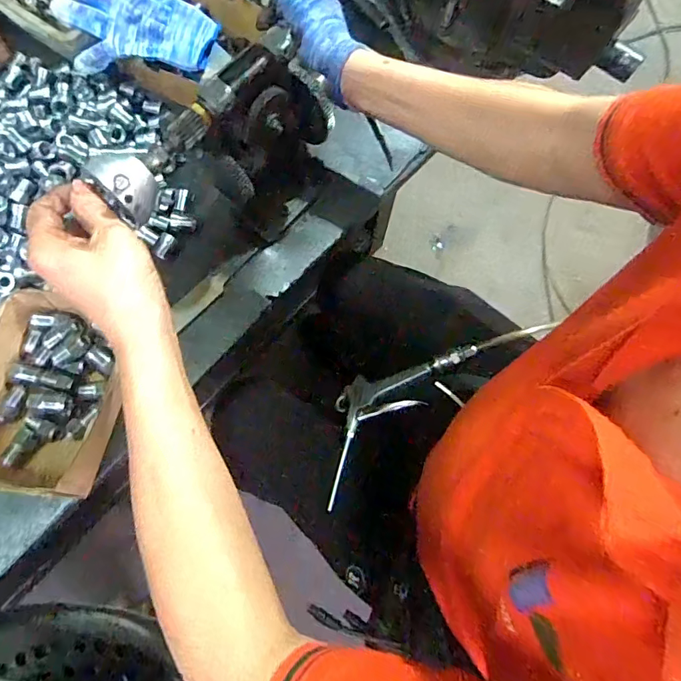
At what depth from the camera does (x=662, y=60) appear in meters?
1.496

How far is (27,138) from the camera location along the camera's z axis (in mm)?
448

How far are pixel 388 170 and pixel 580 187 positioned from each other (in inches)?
8.19

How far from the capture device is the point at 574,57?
0.548m

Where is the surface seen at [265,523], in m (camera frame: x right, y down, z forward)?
(-0.091, 0.214, 0.563)

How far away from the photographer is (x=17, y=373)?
0.417 metres

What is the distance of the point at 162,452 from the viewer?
0.277 meters

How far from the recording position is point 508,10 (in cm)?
53.2

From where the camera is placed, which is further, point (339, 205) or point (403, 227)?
point (403, 227)

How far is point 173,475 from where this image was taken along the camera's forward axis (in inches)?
10.74

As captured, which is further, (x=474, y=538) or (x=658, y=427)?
(x=474, y=538)

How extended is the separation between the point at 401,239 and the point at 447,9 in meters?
0.659

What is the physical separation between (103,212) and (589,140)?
0.364 metres

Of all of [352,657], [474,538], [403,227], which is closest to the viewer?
[352,657]

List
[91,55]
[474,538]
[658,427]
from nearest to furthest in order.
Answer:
[658,427]
[474,538]
[91,55]

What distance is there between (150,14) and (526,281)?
3.233ft

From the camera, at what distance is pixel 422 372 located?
58.2cm

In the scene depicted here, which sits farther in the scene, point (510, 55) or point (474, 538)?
point (510, 55)

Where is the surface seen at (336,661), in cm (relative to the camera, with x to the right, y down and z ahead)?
(-0.3, 15.3, 23.4)

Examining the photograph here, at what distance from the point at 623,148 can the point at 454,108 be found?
149mm

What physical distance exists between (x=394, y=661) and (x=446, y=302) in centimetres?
45.2

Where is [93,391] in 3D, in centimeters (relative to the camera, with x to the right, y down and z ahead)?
(-22.4, 4.5, 41.7)

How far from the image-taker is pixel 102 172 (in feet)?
0.981
